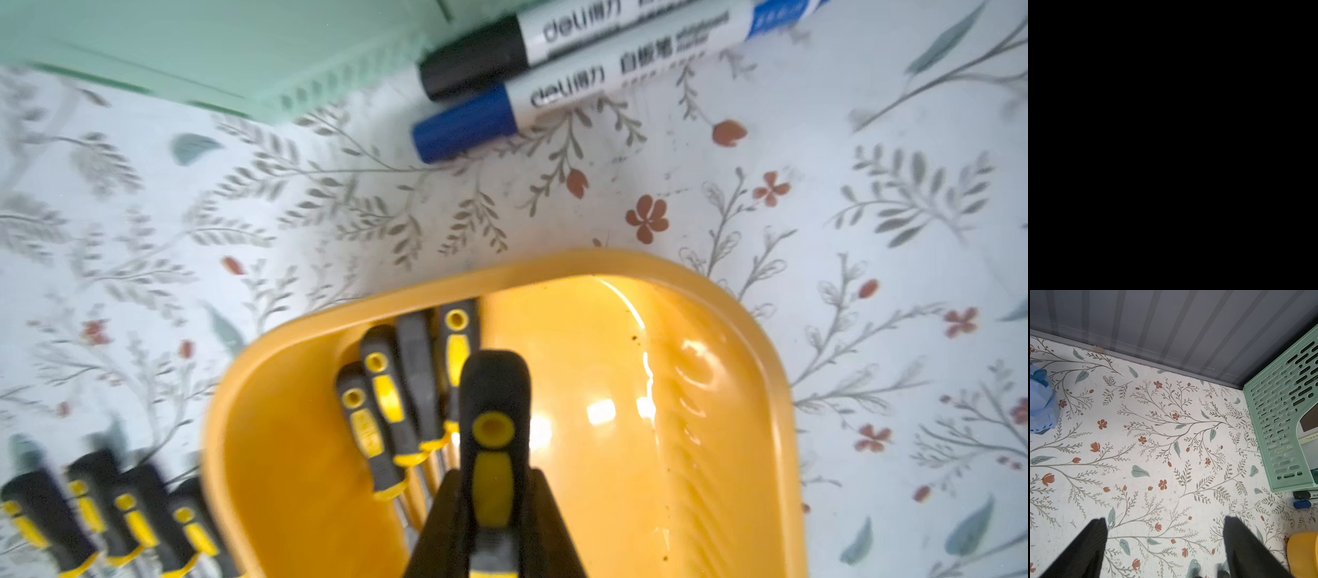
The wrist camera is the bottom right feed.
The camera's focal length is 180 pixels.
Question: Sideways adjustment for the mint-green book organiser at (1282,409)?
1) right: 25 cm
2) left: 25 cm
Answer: 1

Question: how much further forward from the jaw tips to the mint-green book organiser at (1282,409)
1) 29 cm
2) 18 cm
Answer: 1

